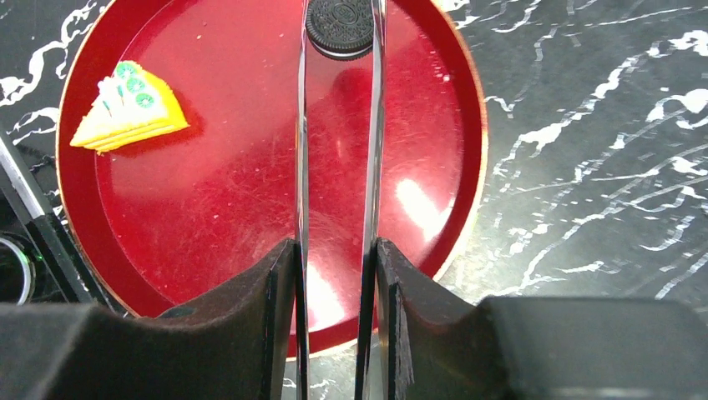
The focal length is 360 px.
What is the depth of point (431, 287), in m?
0.091
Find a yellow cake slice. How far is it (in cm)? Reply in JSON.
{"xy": [136, 112], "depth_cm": 23.9}
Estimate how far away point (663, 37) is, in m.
0.258
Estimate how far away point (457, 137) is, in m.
0.261
